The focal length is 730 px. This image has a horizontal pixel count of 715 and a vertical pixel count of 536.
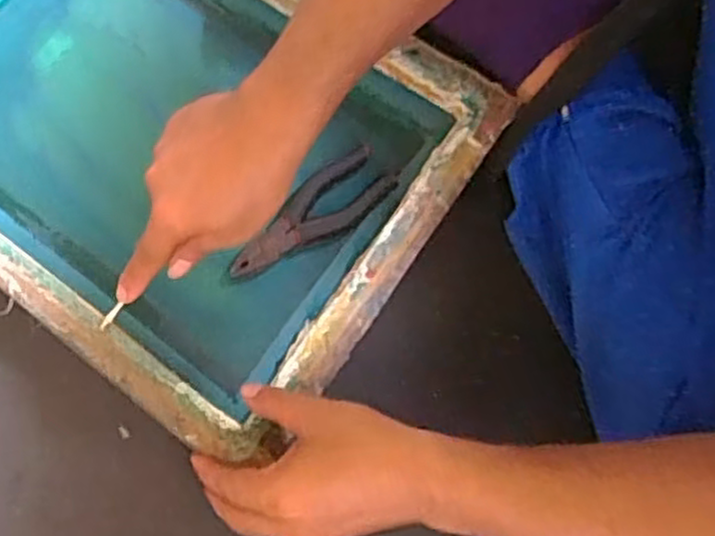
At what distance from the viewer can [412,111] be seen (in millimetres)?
603

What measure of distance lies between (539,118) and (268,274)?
23.7 cm

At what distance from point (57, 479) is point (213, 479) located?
0.127 meters

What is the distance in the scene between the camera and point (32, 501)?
520mm

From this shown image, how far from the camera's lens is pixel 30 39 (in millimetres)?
577

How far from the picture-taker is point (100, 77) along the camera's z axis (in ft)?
1.913

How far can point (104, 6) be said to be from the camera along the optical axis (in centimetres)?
59.1

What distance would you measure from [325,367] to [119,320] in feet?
0.505

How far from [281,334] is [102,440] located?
156 millimetres

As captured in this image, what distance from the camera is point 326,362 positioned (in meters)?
0.535

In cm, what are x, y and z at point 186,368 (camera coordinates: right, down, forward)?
(-13.0, 7.5, 54.5)

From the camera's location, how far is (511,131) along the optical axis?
588 mm

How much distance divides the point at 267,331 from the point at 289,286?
0.039 meters

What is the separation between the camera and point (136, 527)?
20.65 inches

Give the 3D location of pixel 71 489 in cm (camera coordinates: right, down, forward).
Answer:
(-21.0, 16.1, 52.5)

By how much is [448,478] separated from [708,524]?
4.79 inches

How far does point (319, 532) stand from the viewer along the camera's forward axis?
47.2cm

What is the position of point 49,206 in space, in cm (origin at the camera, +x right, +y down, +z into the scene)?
(-25.1, -4.8, 55.6)
